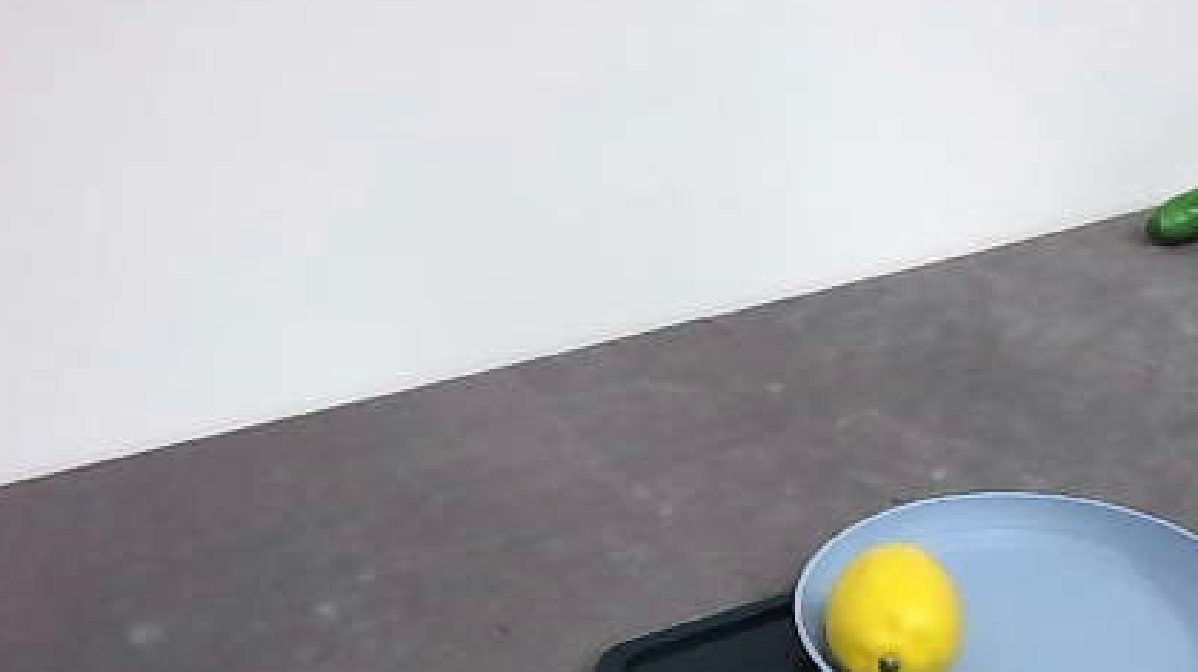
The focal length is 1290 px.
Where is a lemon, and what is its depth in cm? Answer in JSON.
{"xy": [896, 607], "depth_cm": 52.4}
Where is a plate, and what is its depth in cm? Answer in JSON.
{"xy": [1125, 641], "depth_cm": 58.1}
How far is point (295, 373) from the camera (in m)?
0.799
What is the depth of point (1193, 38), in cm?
104.9
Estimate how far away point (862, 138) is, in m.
0.938
